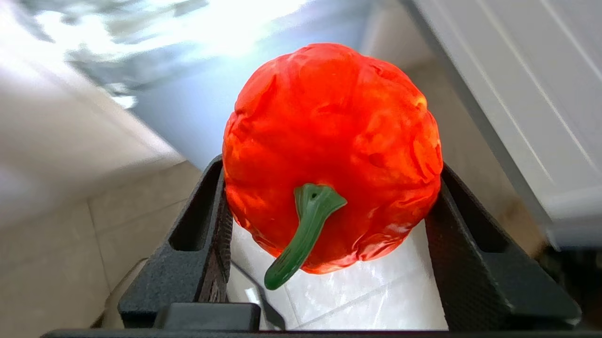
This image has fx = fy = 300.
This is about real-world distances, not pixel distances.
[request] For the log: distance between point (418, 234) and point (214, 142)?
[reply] about 80.2 centimeters
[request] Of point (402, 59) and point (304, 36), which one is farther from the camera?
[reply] point (402, 59)
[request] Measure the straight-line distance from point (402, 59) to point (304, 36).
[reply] about 73.9 centimeters
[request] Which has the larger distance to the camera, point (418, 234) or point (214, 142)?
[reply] point (418, 234)
